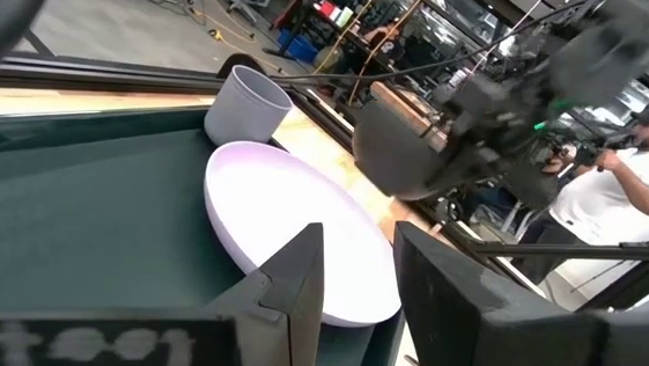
**Question:** how much further does the gripper need to advance to be level with the plate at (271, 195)
Measure in centimetres. Roughly is fine.
**Answer:** ~33 cm

**Question:** Lateral offset, tool tip to the plate, in centimetres? Roughly is fine.
**Answer:** Left 8 cm

